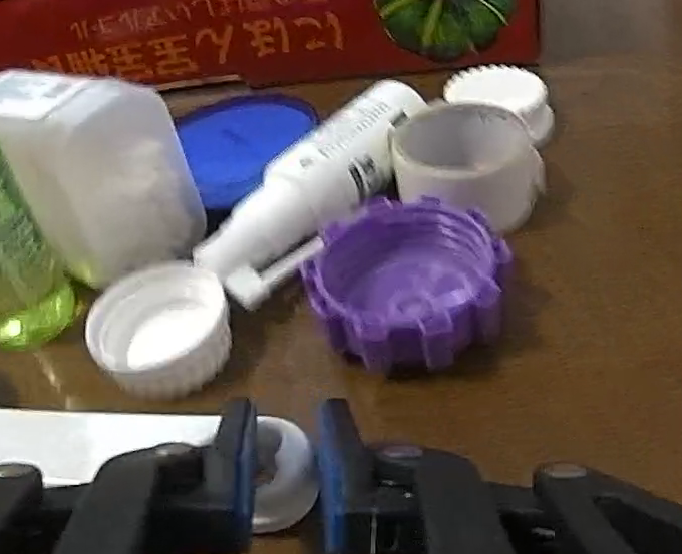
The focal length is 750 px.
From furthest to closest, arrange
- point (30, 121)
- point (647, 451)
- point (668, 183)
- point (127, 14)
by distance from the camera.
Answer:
point (127, 14)
point (668, 183)
point (30, 121)
point (647, 451)

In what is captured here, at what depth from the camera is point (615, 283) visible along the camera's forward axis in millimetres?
207

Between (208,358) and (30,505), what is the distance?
0.111m

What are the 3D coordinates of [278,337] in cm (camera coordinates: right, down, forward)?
(-1.8, 1.7, 21.5)

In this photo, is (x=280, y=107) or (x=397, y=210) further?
(x=280, y=107)

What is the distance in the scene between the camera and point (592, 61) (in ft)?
1.002

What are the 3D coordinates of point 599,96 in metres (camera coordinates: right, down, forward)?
(0.105, -0.071, 0.283)

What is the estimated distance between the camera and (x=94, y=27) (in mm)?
319

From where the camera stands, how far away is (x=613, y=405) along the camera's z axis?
0.577ft

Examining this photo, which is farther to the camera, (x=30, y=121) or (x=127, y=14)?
(x=127, y=14)

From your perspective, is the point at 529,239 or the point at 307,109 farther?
the point at 307,109

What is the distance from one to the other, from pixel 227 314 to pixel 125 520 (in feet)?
0.405

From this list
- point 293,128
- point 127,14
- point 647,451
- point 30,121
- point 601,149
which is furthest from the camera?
point 127,14

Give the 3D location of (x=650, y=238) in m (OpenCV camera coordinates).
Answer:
(0.096, -0.011, 0.218)

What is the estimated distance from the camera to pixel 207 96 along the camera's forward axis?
1.103 feet

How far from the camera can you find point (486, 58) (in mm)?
311

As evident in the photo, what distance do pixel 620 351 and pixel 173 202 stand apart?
0.140 meters

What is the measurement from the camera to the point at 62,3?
310 millimetres

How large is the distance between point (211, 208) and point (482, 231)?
9.9 cm

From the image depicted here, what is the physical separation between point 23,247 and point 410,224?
11.6cm

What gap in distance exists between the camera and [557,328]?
19.9 cm

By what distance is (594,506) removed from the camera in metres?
0.088

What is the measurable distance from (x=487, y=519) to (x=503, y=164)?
0.475 ft
